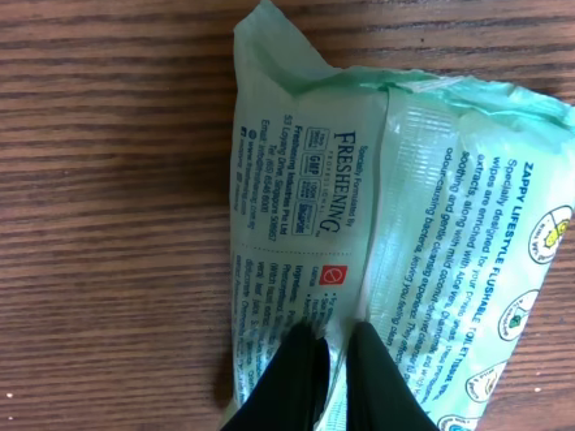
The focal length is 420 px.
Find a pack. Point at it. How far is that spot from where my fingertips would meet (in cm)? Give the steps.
Where the fingertips would meet: pixel (317, 347), depth ≈ 9.5 cm
Pack: pixel (426, 210), depth ≈ 8.0 cm
Forward = object depth − fingertip depth = 8.0 − 9.5 = -1.5 cm
Right of the fingertips ≈ 2.1 cm
Down from the fingertips ≈ -3.1 cm
Straight-line distance = √(forward² + right² + down²) = √((-1.5)² + 2.1² + (-3.1)²) = 4.0 cm
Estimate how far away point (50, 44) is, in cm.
9.6
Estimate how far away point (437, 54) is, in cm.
9.7
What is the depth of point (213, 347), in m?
0.130
